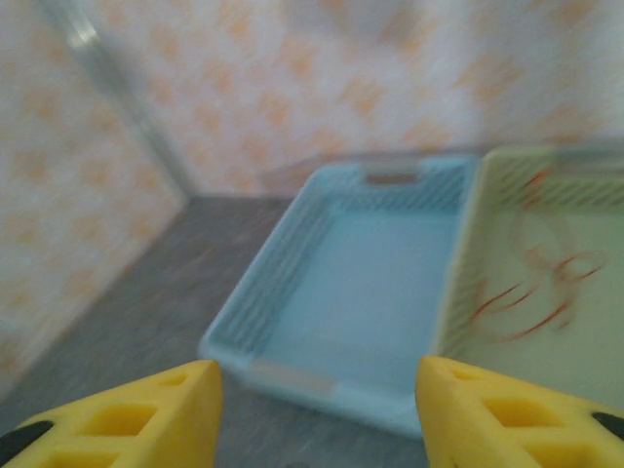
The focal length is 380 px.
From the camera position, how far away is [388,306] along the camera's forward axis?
411mm

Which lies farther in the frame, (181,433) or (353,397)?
(353,397)

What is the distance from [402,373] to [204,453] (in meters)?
0.298

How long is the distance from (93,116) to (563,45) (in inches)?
25.93

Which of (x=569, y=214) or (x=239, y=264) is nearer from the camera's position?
(x=569, y=214)

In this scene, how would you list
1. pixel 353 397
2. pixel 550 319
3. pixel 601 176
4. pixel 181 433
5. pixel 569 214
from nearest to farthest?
pixel 181 433, pixel 353 397, pixel 550 319, pixel 601 176, pixel 569 214

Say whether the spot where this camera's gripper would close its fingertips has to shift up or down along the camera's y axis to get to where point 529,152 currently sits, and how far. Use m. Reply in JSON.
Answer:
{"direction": "up", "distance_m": 0.117}

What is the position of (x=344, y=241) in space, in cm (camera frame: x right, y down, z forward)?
(3.8, 1.4, 51.3)

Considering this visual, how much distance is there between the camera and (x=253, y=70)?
0.514 metres

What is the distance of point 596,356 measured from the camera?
0.302m

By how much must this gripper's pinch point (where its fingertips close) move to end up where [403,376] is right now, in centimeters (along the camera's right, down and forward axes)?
(7.9, 9.8, 25.4)

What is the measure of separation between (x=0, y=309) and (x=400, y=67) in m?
0.634

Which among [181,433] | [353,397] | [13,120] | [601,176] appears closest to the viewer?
[181,433]

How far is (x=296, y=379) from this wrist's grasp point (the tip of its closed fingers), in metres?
0.212

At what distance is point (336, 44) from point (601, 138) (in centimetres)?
29.3

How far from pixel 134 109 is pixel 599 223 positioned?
2.304 feet

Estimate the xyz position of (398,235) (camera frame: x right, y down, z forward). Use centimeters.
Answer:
(10.5, 0.6, 48.5)

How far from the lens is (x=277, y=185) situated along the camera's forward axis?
0.661 meters

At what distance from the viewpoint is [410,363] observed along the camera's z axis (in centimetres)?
35.4

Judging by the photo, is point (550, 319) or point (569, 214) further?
point (569, 214)

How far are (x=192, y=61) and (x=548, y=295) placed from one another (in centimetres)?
54.1

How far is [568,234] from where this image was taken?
39.4 centimetres

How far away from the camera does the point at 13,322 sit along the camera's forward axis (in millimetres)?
557

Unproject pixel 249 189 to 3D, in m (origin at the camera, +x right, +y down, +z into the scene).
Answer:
(-0.124, -0.076, 0.705)

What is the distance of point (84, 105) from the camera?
0.615m

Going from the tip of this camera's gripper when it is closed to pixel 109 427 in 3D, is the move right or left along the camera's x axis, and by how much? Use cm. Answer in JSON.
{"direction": "left", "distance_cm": 3.9}

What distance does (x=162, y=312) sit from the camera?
546 millimetres
